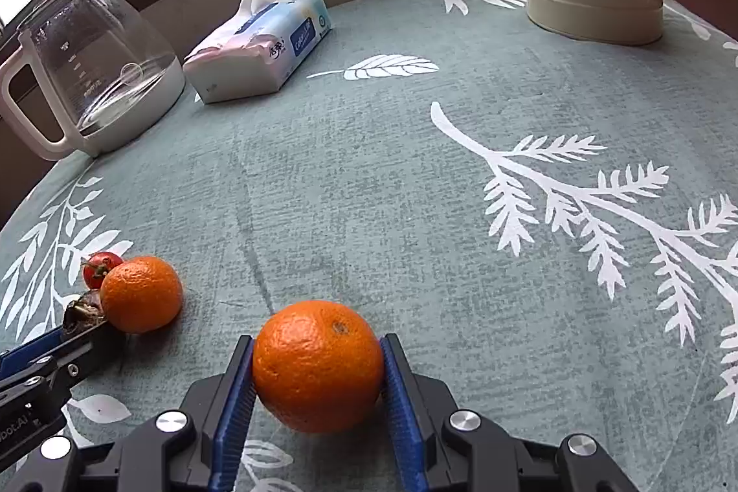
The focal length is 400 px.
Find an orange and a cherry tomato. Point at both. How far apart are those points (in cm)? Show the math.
Orange: pixel (316, 353), depth ≈ 9.8 cm
Cherry tomato: pixel (100, 262), depth ≈ 20.4 cm
Difference across the image ≈ 12.5 cm
Depth difference = 20.4 - 9.8 = 10.6 cm
Straight-line distance = √(difference across the image² + depth difference²) = √(12.5² + 10.6²) = 16.4 cm
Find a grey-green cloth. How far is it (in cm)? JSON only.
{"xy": [600, 239], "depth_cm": 12.3}
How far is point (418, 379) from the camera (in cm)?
9.3
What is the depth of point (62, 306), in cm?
22.5
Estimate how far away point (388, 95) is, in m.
0.230
